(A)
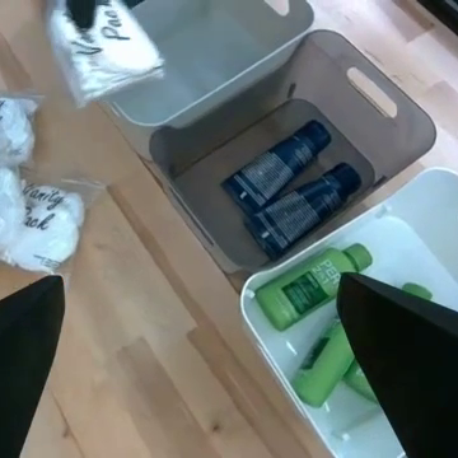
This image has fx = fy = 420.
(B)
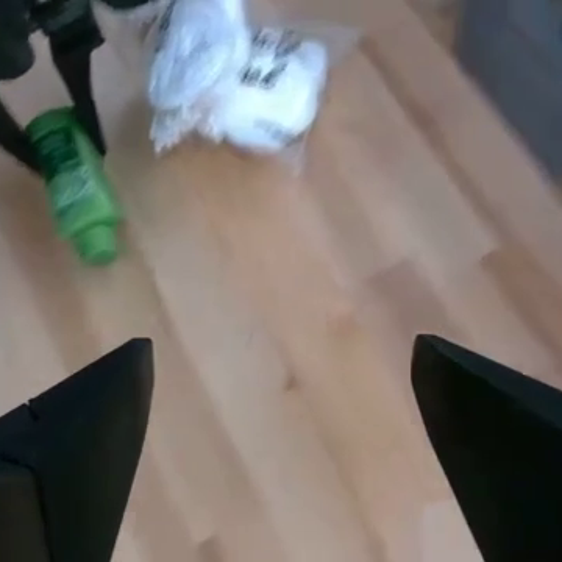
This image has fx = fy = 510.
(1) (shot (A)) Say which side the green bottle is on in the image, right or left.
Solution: right
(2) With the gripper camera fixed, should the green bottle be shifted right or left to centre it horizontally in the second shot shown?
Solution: right
